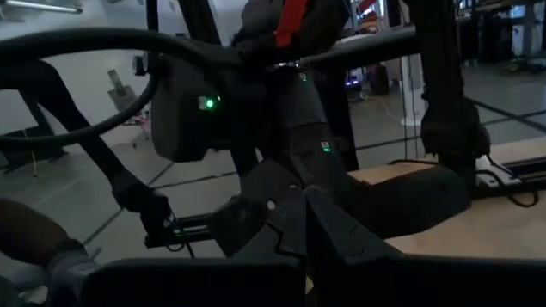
What's the range from the camera to the surface at x=366, y=78?

I'd estimate 4.037m.

Camera-to-surface at x=346, y=53 range?

Around 0.795m.

Between the surface at x=450, y=209 and the surface at x=366, y=78, what's the distance?

Approximately 4.239m.

How much extra distance from the camera does the surface at x=531, y=15 have compared with the surface at x=450, y=209?

By about 3.233m.

Please tell me the depth of the surface at x=527, y=221 as seen from the camera.

The camera is 0.404m from the surface at x=527, y=221.

Along the viewing direction, how far away is the surface at x=187, y=199?

Somewhere near 2.588m.

